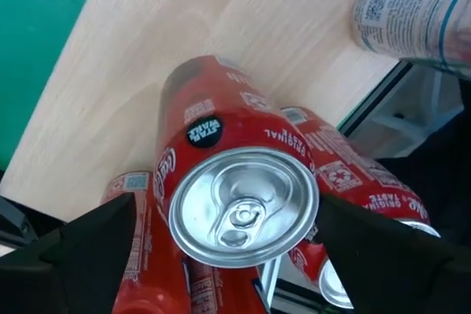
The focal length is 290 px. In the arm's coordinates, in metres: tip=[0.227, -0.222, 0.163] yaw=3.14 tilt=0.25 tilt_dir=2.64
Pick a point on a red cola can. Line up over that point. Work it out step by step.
Red cola can: pixel (241, 206)
Spot straight below the gripper: (225, 205)
Error right in the image: about 0.001 m
Error up in the image: about 0.009 m
Image right, in the arm's axes = (cos(yaw), sin(yaw)) = (cos(3.14), sin(3.14)) = (-1.000, 0.002)
Image up, in the arm's axes = (-sin(yaw), cos(yaw)) = (-0.002, -1.000)
Move = error right * image right + error up * image up = 0.001 * (-1.000, 0.002) + 0.009 * (-0.002, -1.000) = (-0.001, -0.009) m
Goal = tip + move = (0.227, -0.222) + (-0.001, -0.009) = (0.226, -0.231) m
Distance to move = sqrt((-0.001)^2 + (-0.009)^2) = 0.009 m
Lined up before moving (within 0.02 m)? 0.009 < 0.02, so yes
